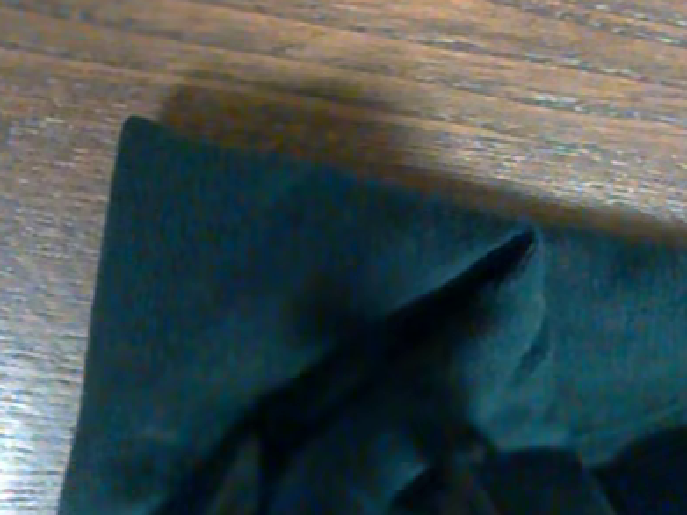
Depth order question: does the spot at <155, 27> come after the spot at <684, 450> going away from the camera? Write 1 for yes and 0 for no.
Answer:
0
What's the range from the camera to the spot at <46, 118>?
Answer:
Approximately 9.6cm
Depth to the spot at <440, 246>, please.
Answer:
Approximately 10.2cm
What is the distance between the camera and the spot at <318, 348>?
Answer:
Approximately 10.8cm
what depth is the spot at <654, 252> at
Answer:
Approximately 10.8cm
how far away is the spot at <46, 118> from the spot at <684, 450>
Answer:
Approximately 14.0cm
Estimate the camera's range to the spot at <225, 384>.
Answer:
Approximately 10.7cm
